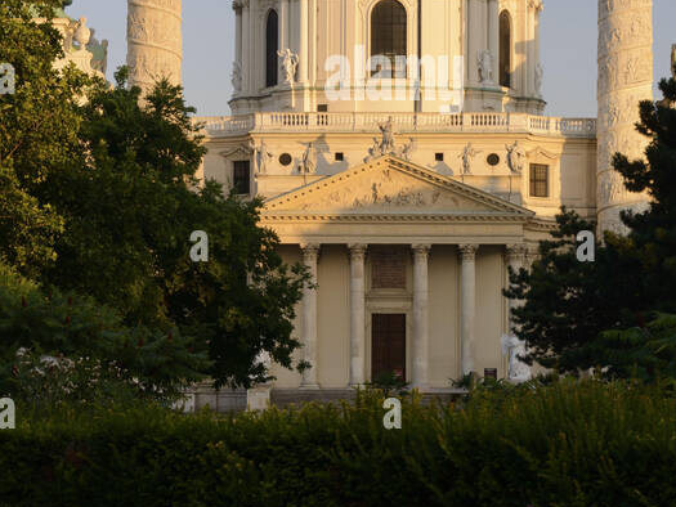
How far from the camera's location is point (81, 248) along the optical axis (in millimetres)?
44623

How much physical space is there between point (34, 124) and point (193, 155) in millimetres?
13254

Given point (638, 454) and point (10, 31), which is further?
point (10, 31)

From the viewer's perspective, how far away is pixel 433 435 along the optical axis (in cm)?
1814

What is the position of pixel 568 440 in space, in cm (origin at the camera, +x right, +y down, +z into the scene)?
(203, 165, 1750)

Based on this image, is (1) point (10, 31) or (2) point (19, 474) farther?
(1) point (10, 31)

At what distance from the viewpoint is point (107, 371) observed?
2791 centimetres

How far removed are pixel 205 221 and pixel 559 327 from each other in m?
11.0

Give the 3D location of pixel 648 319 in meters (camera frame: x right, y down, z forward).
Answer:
(7.19, 1.54, 45.85)

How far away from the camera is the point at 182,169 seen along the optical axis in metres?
53.8

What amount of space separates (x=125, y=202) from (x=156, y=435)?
2710 cm

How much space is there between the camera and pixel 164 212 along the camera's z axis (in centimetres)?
4753

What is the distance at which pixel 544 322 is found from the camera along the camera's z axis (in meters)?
56.0

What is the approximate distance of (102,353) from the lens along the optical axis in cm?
2787

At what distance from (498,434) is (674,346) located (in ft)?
28.1

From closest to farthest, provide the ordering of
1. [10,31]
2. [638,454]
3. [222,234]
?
[638,454] < [10,31] < [222,234]

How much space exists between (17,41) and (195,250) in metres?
8.87

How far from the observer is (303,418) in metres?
19.0

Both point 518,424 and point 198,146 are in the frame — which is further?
point 198,146

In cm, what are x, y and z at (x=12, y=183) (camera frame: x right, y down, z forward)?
(-685, -148, 4185)

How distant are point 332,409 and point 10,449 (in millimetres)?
3322

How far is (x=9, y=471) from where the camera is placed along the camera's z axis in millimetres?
19882

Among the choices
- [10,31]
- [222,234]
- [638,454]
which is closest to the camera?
[638,454]
